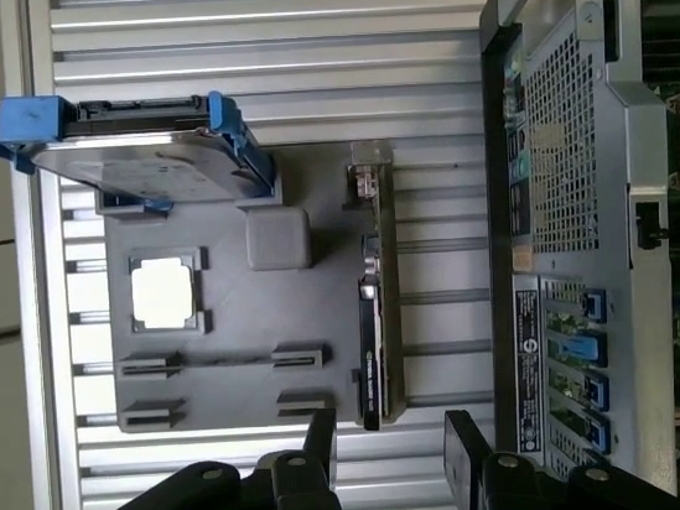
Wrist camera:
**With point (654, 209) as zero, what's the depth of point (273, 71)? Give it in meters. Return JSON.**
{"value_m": 0.179}

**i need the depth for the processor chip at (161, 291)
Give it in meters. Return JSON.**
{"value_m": 0.354}

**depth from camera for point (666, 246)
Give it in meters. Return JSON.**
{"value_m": 0.197}

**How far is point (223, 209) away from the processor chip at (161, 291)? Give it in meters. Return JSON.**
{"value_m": 0.074}

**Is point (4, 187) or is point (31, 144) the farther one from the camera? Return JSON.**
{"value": "point (4, 187)"}

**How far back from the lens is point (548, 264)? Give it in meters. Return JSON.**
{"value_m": 0.284}

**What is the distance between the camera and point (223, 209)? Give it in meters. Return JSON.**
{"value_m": 0.367}

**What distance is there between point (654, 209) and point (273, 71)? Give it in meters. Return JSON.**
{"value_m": 0.281}

